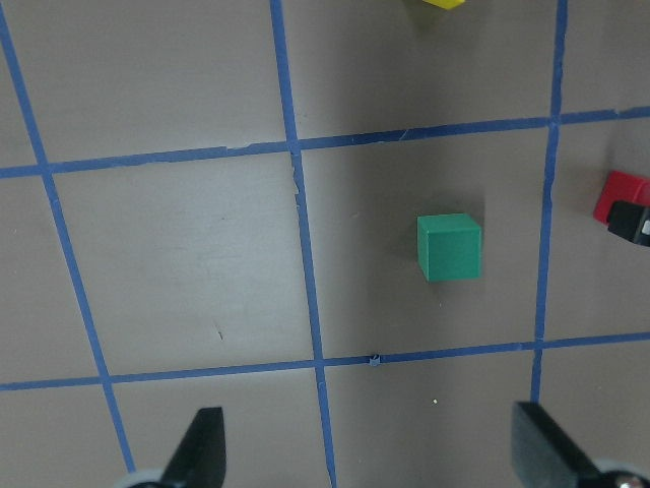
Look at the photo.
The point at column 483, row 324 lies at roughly 51 cm from the camera.
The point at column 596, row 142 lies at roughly 44 cm from the camera.
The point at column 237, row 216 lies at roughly 47 cm from the camera.
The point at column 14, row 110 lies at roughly 43 cm from the camera.
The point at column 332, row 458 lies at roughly 57 cm from the camera.
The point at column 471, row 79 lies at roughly 42 cm from the camera.
